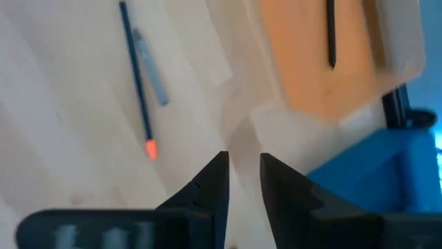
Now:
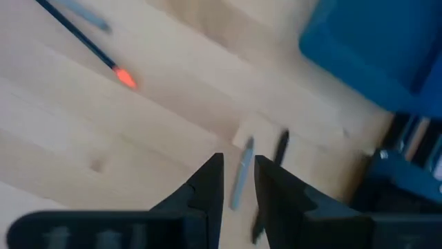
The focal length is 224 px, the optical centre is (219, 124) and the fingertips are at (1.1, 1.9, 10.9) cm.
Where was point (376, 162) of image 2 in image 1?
out of view
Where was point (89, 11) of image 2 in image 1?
[163, 88]
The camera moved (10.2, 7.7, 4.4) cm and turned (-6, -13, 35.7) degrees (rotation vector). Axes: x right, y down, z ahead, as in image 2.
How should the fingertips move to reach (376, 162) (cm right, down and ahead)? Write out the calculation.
In image 1: out of view, so can't triangulate
Depth by eye: about 28.4 cm
Right of the camera: about 20.2 cm
Down from the camera: about 4.8 cm
Offset = (right, down, depth) - fingertips = (20.2, 4.8, 28.4) - (1.1, 1.9, 10.9) = (19.1, 2.9, 17.5) cm
Between the fingers? no
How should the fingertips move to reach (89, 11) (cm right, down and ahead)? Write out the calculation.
In image 1: (163, 88)
Lens distortion: small
With the camera's turn undone = (163, 88) rotated by (6, 13, -35.7) degrees = (194, 90)
Parallax in x = 194 - 89 = 105 px
Pixels from centre = 194 - 219 = -25 px
Depth = (focal length * move right - pixels from centre * move ahead) / parallax = (224 * 10.2 - (-25) * 4.4) / 105 = (2284.8 - (-110)) / 105 = 2394.8 / 105 = 22.8 cm
Right of the camera: about -13.4 cm
Down from the camera: about -11.7 cm
Offset = (right, down, depth) - fingertips = (-13.4, -11.7, 22.8) - (1.1, 1.9, 10.9) = (-14.5, -13.6, 11.9) cm
Between the fingers? no
